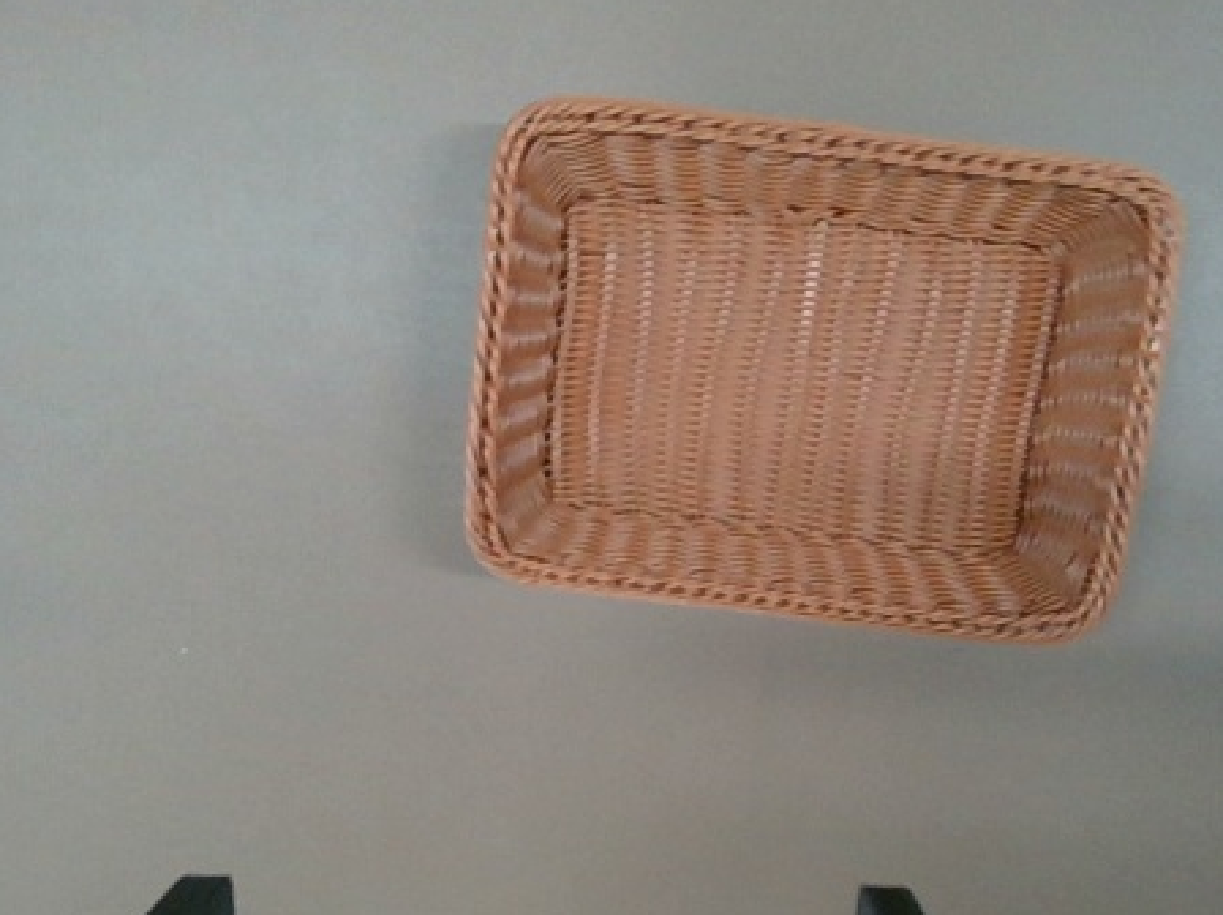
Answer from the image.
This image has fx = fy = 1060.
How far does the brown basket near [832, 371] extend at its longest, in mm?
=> Looks like 345 mm.
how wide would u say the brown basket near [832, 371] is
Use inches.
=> Around 9.6 in, I'd say.
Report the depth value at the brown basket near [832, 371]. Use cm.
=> That's 59.8 cm.
